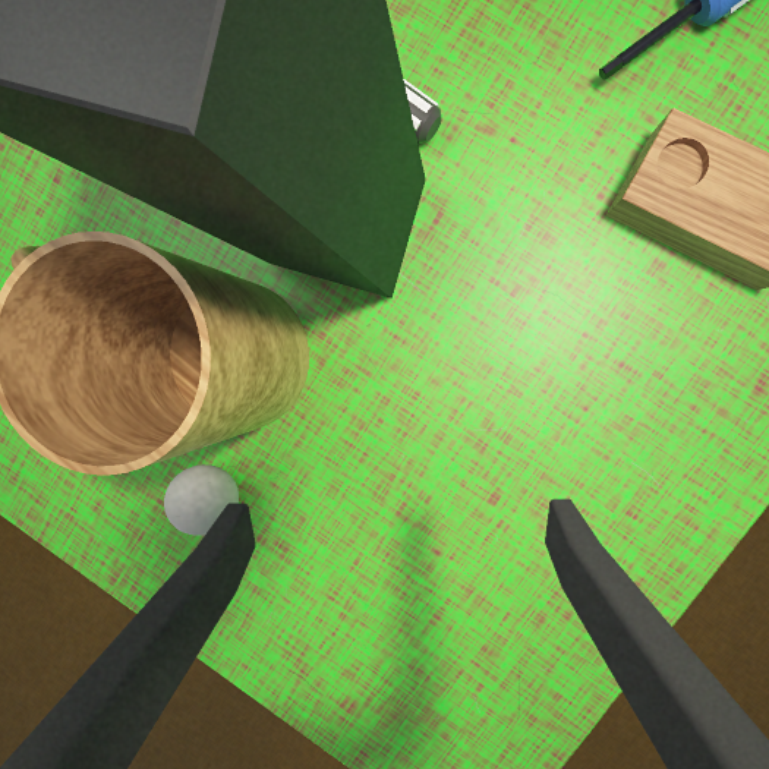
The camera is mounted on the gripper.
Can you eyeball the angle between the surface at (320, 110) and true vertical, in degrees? 0°.
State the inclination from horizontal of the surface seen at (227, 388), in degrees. 90°.
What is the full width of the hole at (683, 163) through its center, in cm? 2.3 centimetres.
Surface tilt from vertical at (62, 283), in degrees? 0°.
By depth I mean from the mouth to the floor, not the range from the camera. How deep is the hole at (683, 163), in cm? 0.7 centimetres.
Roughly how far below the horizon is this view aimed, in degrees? 80°.
